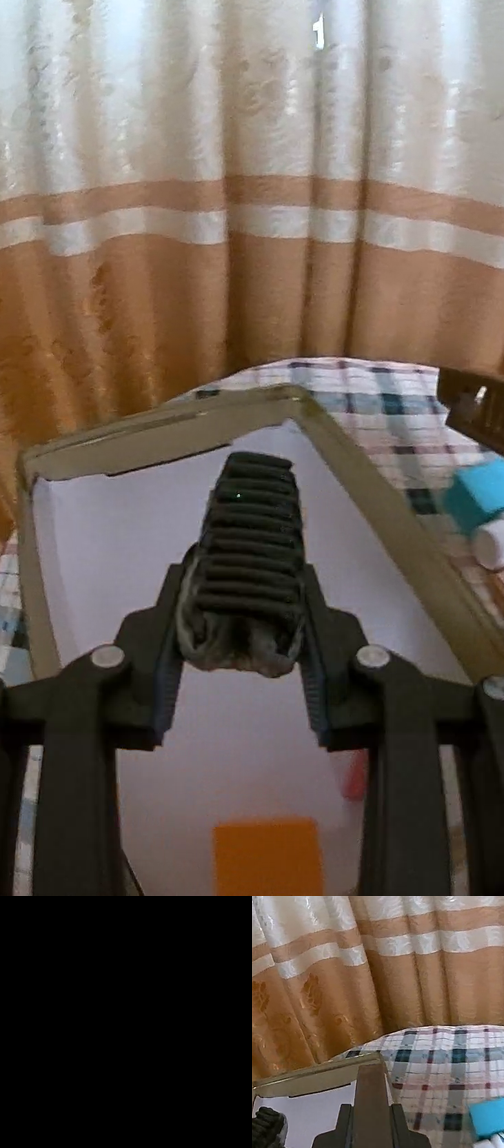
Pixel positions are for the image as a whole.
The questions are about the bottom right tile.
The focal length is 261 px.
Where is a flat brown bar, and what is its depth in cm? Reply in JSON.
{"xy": [370, 1126], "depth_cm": 9.9}
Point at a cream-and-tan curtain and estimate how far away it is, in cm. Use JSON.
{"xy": [365, 921], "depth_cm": 40.6}
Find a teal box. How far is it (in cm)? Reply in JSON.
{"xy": [499, 1116], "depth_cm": 23.2}
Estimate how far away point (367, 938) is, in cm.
42.8
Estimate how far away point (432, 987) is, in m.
0.428
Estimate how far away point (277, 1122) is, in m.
0.175
